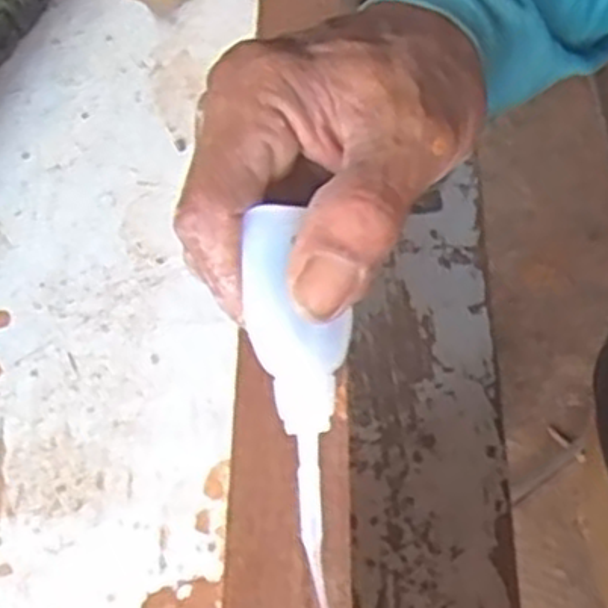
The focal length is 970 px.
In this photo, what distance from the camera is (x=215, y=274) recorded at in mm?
281

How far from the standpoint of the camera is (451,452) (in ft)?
1.381

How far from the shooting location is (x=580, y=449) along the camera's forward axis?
4.279ft

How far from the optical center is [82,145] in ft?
1.722

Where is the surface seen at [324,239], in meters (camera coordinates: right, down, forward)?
(0.006, -0.018, 0.268)

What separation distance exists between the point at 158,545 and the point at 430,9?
0.237 m

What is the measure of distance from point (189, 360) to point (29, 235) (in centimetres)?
11.4

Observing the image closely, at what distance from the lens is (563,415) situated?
135.9 centimetres

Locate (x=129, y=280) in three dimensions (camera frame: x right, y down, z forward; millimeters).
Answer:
(-84, -12, 475)

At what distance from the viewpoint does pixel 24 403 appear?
44.1cm

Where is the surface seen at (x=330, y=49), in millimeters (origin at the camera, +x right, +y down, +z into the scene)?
(8, -77, 288)

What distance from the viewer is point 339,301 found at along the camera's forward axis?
0.272m

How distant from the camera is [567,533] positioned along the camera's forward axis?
1266 mm

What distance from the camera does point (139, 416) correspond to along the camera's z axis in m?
0.436

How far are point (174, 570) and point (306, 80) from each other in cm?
21.2
